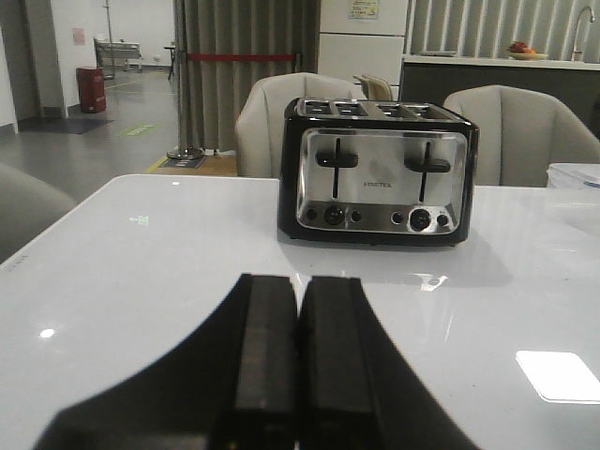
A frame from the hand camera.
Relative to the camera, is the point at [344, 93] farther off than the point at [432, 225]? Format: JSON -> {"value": true}
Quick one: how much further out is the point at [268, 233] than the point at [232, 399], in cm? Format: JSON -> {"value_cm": 60.3}
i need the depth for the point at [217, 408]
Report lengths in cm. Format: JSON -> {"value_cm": 6.5}
